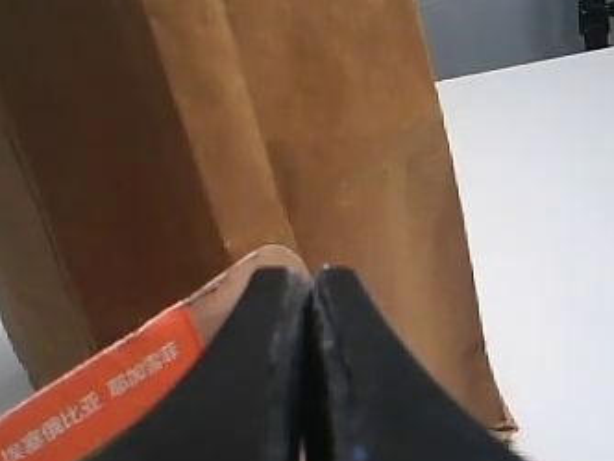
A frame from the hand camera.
Operator: What's the depth to the surface at [535, 282] in cm? Roughly is fine.
Robot: The distance between the lens and the surface at [535, 282] is 46 centimeters.
Operator: Camera distance of the surface at [333, 415] in cm? Roughly is fine.
Robot: Relative to the camera, the surface at [333, 415] sits at a depth of 9 centimeters.
Operator: Nearer to camera: the surface at [159, 173], or the surface at [441, 208]?
Robot: Between the surface at [159, 173] and the surface at [441, 208], the lens is nearest to the surface at [159, 173].
Operator: Does the surface at [69, 348] appear deeper in the image than the surface at [411, 387]? Reply YES or NO.
Robot: YES
Operator: Estimate the distance that separates the surface at [441, 208] and the surface at [159, 173]. In cm, please. Roughly is fine.
Robot: Taking depth into account, the surface at [441, 208] and the surface at [159, 173] are 13 centimeters apart.
Operator: So how far away from us is the surface at [307, 200] in this picture in cm? Roughly is fine.
Robot: Along the camera's viewing axis, the surface at [307, 200] is 28 centimeters out.
Operator: If you measured straight from the surface at [333, 415] to the surface at [535, 282] with a ruler, what would you get in cm? Roughly is fine.
Robot: From the surface at [333, 415] to the surface at [535, 282] it is 40 centimeters.
